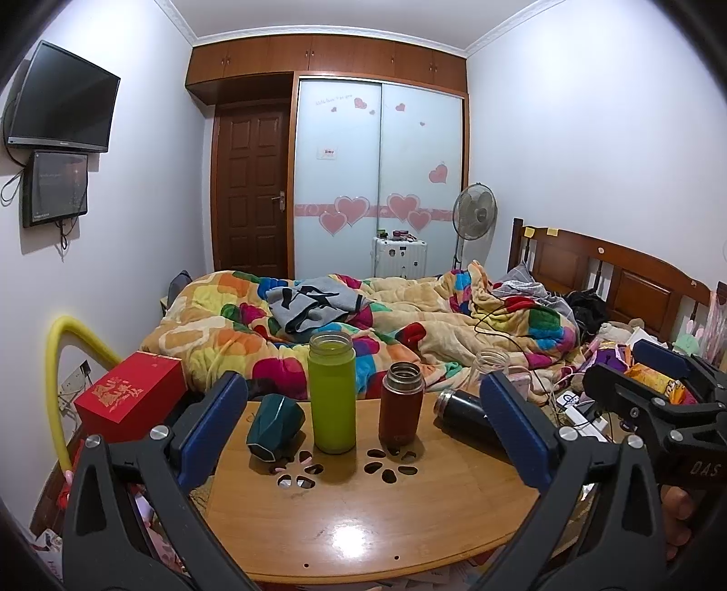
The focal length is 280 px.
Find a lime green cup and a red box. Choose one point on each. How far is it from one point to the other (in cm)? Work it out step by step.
Lime green cup: at (331, 356), depth: about 32.6 cm
Red box: at (135, 397), depth: about 38.1 cm
Offset across the image: about 43.0 cm
Depth offset = 38.1 - 32.6 = 5.5 cm
Total distance = sqrt(offset across the image^2 + depth offset^2) = sqrt(43.0^2 + 5.5^2) = 43.4 cm
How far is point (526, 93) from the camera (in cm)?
130.2
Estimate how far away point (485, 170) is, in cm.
200.6
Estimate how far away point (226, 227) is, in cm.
267.0
